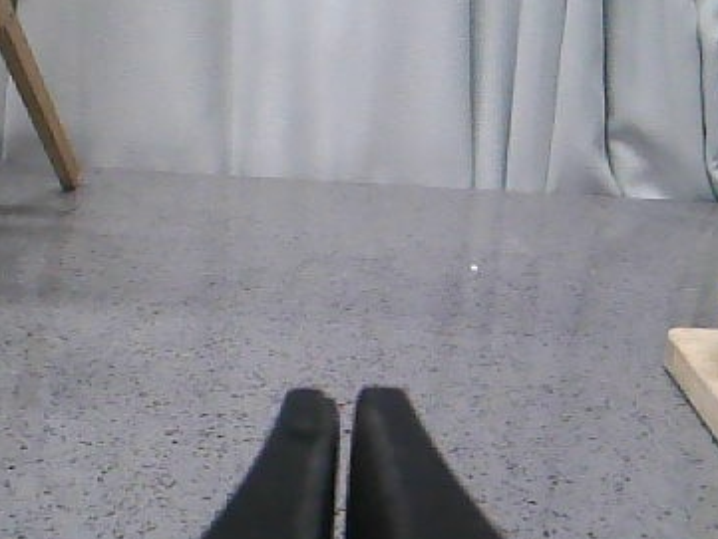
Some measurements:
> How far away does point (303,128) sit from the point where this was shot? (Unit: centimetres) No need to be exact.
78 centimetres.
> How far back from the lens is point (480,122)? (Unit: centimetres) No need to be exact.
78 centimetres.
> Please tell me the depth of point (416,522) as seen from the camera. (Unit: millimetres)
87 millimetres.
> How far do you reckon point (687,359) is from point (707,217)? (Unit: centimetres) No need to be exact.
33 centimetres.
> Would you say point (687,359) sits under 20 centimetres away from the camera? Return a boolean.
False
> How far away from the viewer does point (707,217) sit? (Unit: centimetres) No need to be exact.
73 centimetres.
